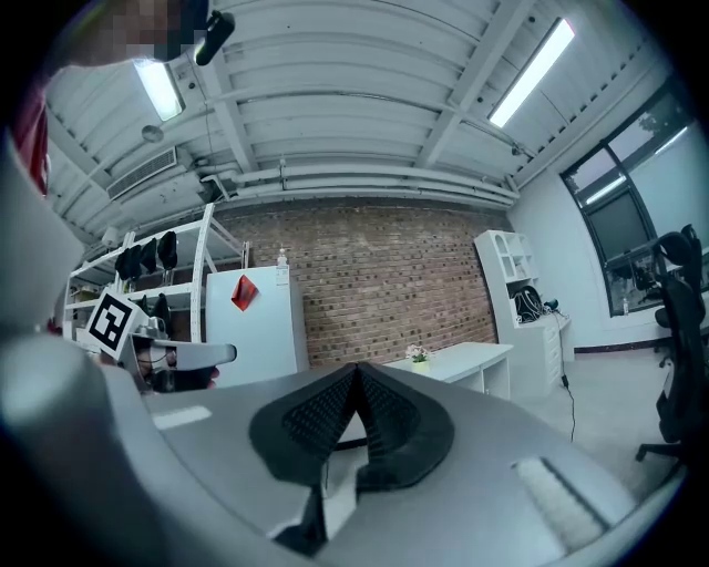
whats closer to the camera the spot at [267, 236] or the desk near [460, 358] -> The desk near [460, 358]
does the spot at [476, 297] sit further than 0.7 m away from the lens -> Yep
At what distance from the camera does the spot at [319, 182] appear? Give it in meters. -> 1.48 m
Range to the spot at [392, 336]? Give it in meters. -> 1.47 m
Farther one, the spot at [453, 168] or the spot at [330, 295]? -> The spot at [453, 168]
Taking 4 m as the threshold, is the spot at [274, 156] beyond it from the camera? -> Nope
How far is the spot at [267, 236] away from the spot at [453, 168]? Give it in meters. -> 2.47 m
